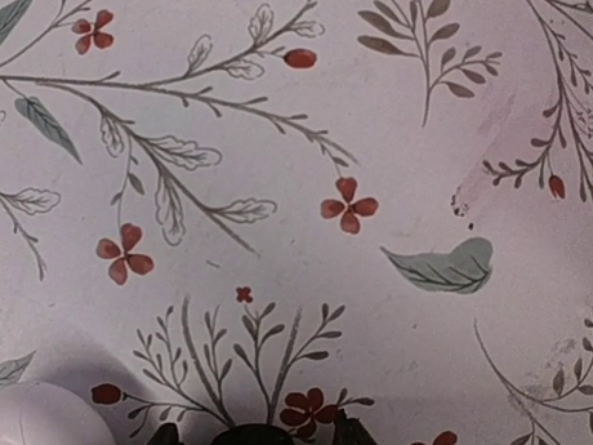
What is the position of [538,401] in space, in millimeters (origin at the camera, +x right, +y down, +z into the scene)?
(65, 47, 99)

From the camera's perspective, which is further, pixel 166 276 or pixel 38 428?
pixel 166 276

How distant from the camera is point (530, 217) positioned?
0.103 m

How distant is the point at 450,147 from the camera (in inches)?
4.08

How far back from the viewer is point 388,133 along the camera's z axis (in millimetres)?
103

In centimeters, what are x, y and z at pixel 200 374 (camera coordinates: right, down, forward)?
(-2.2, 3.6, 9.8)

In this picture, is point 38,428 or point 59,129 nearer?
point 38,428

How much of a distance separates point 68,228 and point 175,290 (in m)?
0.032

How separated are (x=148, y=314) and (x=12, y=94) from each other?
0.074 m

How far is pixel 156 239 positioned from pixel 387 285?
0.055 m

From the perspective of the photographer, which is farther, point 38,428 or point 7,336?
point 7,336

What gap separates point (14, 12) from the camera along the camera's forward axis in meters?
0.105

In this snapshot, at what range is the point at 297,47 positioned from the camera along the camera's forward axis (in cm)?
10.5

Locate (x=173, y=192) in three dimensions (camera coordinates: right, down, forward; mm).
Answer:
(-29, -7, 101)

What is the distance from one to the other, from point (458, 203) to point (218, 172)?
5.8cm

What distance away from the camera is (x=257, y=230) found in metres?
0.101

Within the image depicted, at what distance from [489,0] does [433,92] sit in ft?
0.122

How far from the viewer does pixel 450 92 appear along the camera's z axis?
0.344ft

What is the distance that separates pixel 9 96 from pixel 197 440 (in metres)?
0.106

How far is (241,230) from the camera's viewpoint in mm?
101

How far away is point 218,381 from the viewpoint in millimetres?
98
